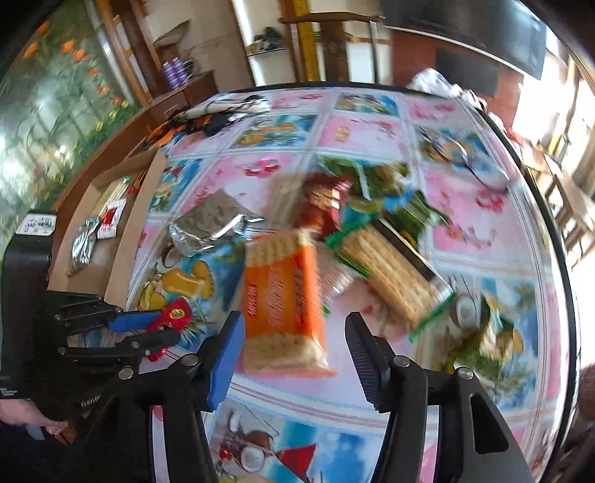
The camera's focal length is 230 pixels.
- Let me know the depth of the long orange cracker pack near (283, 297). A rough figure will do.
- approximately 15 cm
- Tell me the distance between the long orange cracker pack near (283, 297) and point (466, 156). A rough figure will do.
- approximately 30 cm
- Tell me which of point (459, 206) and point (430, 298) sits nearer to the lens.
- point (430, 298)
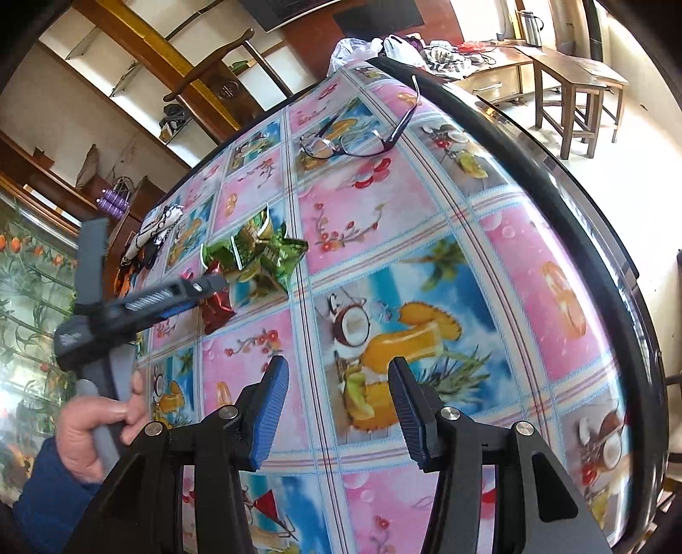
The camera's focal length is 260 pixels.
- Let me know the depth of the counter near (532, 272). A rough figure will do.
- approximately 14 cm
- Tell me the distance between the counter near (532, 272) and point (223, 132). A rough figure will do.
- approximately 158 cm
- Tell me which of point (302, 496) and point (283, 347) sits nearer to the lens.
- point (302, 496)
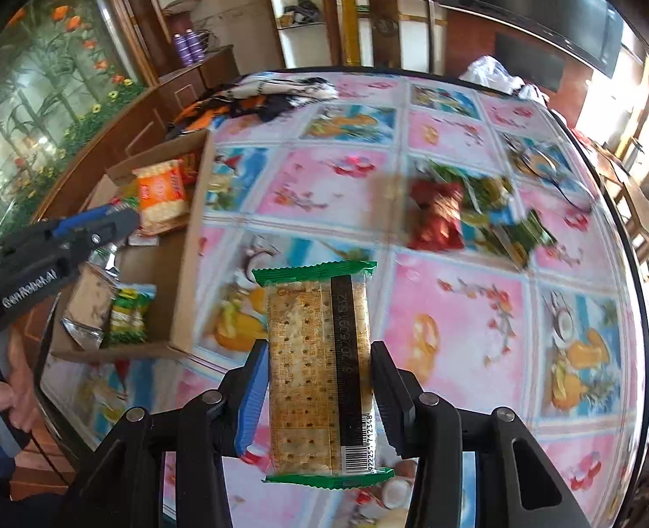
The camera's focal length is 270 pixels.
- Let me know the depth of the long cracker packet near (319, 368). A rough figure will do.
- approximately 11 cm
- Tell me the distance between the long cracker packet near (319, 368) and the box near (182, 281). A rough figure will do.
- approximately 15 cm
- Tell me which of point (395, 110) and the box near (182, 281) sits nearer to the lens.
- the box near (182, 281)
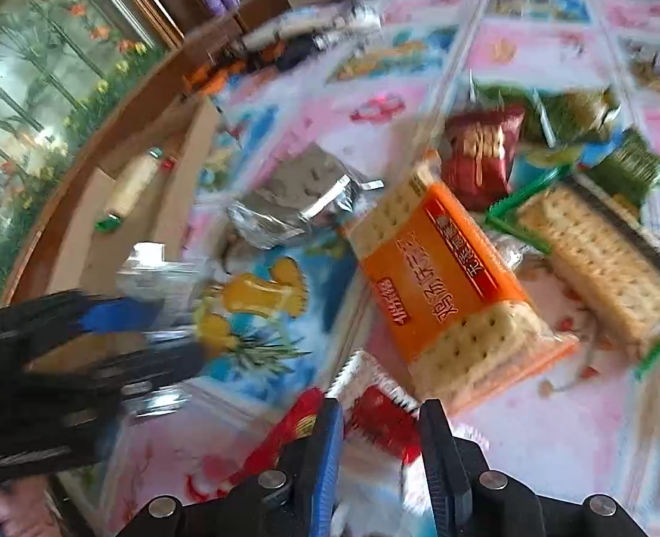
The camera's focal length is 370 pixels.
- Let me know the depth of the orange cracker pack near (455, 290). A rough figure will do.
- approximately 14 cm
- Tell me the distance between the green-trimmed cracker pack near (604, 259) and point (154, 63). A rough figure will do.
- approximately 150 cm
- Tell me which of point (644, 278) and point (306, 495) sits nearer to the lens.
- point (306, 495)
